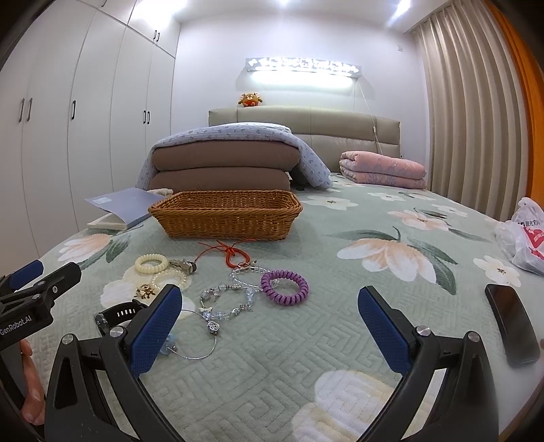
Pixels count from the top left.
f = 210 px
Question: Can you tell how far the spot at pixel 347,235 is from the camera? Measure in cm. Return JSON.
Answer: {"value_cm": 40.2}

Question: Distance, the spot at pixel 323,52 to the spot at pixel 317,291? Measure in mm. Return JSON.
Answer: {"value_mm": 2343}

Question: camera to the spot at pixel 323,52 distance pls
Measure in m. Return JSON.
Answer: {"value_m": 1.549}

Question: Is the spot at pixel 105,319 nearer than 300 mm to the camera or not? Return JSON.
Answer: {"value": true}

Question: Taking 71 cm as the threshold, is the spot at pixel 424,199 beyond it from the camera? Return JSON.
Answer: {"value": true}

